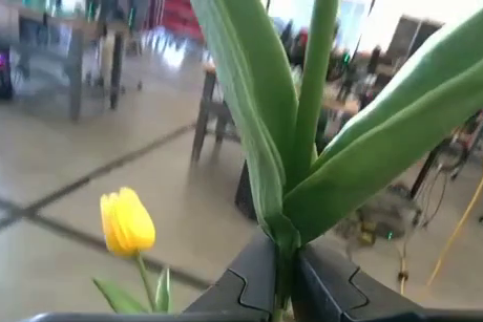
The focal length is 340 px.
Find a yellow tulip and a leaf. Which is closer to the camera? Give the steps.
Yellow tulip: pixel (127, 224), depth: about 23.5 cm
Leaf: pixel (363, 167), depth: about 8.1 cm
Compare the depths: 8.1 < 23.5
Closer: leaf
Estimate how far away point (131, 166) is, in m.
2.618
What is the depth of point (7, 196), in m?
1.966
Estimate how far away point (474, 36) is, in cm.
7.3
